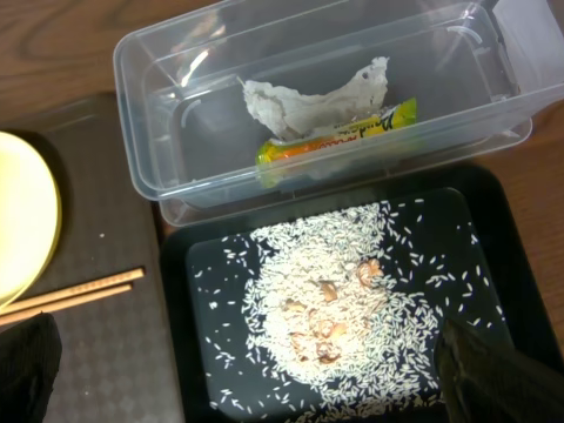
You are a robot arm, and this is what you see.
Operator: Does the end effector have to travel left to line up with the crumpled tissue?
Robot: No
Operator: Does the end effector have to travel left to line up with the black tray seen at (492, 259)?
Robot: No
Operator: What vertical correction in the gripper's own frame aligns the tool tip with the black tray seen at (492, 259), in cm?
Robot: Move the gripper 9.2 cm down.
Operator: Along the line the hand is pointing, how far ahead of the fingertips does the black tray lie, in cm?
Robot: Looks like 19.1 cm.
